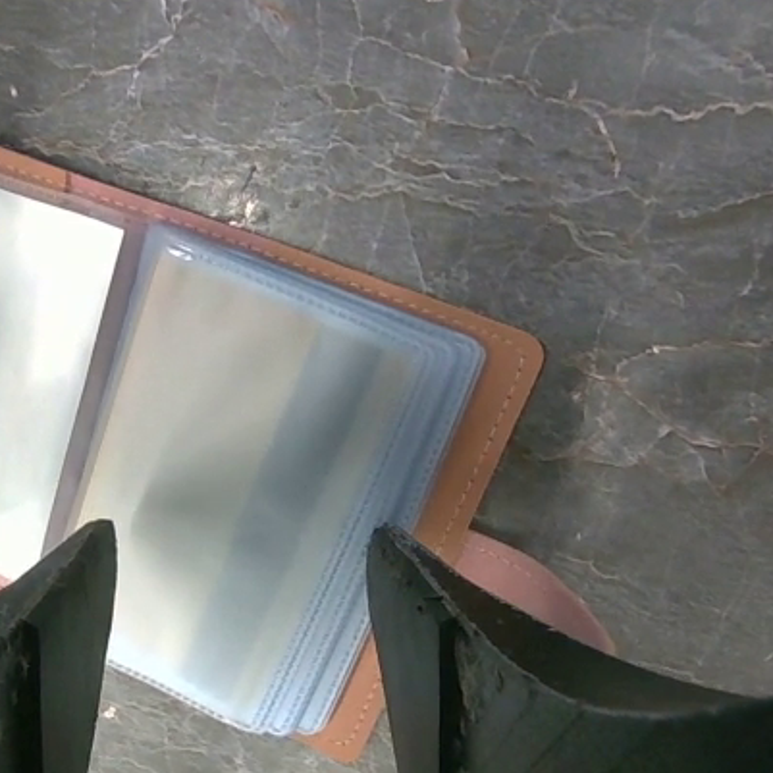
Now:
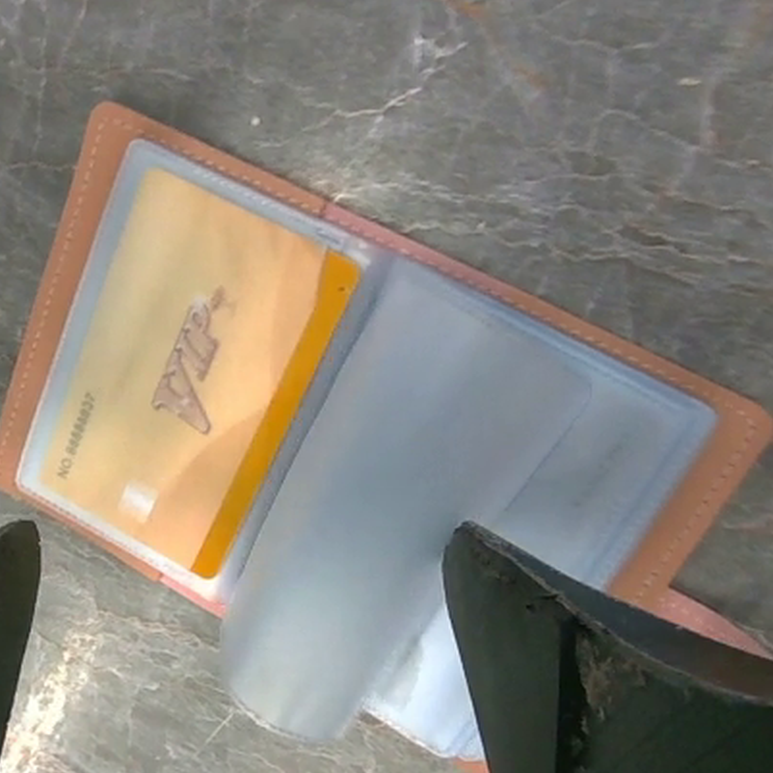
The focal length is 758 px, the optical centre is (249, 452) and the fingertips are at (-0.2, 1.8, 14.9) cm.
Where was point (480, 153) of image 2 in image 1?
[242, 97]
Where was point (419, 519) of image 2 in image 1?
[229, 493]
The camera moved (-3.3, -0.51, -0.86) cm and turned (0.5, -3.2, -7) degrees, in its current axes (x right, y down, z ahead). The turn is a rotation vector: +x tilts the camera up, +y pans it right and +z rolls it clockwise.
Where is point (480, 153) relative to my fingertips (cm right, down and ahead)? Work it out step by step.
Match in image 1: (242, 97)
Lens distortion: small
Corrected for the turn = (242, 97) rotated by (-0.5, 3.2, 7) degrees = (327, 108)
Shift in x = 327 - 480 = -153 px
Pixels from centre = 327 - 249 = 78 px
Depth = (focal length · move right - pixels from centre · move ahead) / shift = (758 · (-3.3) - 78 · (-0.86)) / (-153) = (-2501.4 - (-67.08)) / (-153) = -2434.32 / (-153) = 15.9 cm
Right of the camera = (x - centre x) · depth / focal length = (480 - 249) · 15.9 / 758 = 4.8 cm
Down from the camera = (y - centre y) · depth / focal length = (153 - 452) · 15.9 / 758 = -6.3 cm
Offset = (right, down, depth) - fingertips = (4.8, -6.3, 15.9) - (-0.2, 1.8, 14.9) = (5.0, -8.1, 1.0) cm
Would the fingertips close on that exact spot? no
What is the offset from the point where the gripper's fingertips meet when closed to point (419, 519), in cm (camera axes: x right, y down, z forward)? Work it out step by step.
Match in image 1: (229, 493)
Lens distortion: small
Corrected for the turn = (229, 493) rotated by (-0.5, 3.2, 7) degrees = (266, 499)
Shift in x = 266 - 419 = -153 px
Pixels from centre = 266 - 249 = 17 px
Depth = (focal length · move right - pixels from centre · move ahead) / shift = (758 · (-3.3) - 17 · (-0.86)) / (-153) = (-2501.4 - (-14.62)) / (-153) = -2486.78 / (-153) = 16.3 cm
Right of the camera = (x - centre x) · depth / focal length = (419 - 249) · 16.3 / 758 = 3.7 cm
Down from the camera = (y - centre y) · depth / focal length = (519 - 452) · 16.3 / 758 = 1.4 cm
Offset = (right, down, depth) - fingertips = (3.7, 1.4, 16.3) - (-0.2, 1.8, 14.9) = (3.9, -0.4, 1.4) cm
Would the fingertips close on that exact spot? maybe
